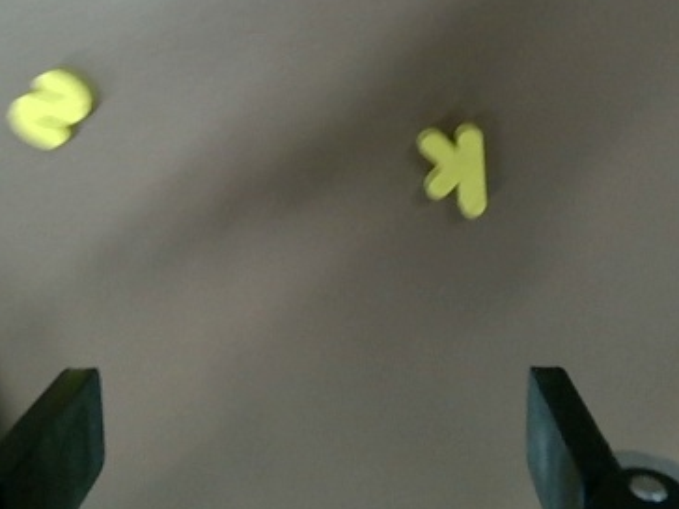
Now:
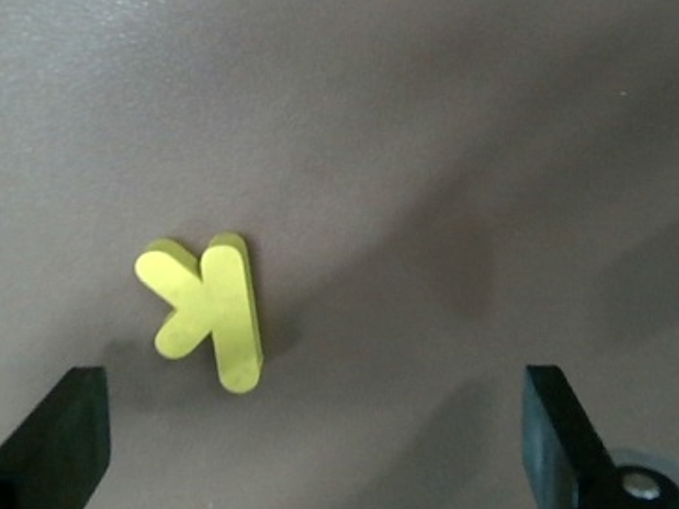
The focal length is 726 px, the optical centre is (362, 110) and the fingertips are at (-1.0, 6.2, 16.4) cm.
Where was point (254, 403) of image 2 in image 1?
[474, 229]
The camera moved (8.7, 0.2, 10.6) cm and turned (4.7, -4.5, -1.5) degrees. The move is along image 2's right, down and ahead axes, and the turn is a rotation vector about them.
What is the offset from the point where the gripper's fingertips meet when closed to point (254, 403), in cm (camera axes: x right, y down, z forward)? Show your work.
Match in image 1: (474, 229)
Lens distortion: small
Without the rotation = (474, 229) rotated by (-4.7, 4.5, 1.5) degrees = (532, 297)
Parallax in x = 532 - 254 = 278 px
Pixels from centre = 532 - 362 = 170 px
Depth = (focal length · move right - pixels from centre · move ahead) / parallax = (726 · 8.7 - 170 · 10.6) / 278 = (6316.2 - 1802) / 278 = 4514.2 / 278 = 16.2 cm
Right of the camera = (x - centre x) · depth / focal length = (254 - 362) · 16.2 / 726 = -2.4 cm
Down from the camera = (y - centre y) · depth / focal length = (403 - 110) · 16.2 / 726 = 6.5 cm
From the fingertips = (right, down, depth) - fingertips = (-2.4, 6.5, 16.2) - (-1.0, 6.2, 16.4) = (-1.4, 0.3, -0.2) cm
Would the fingertips close on that exact spot? yes
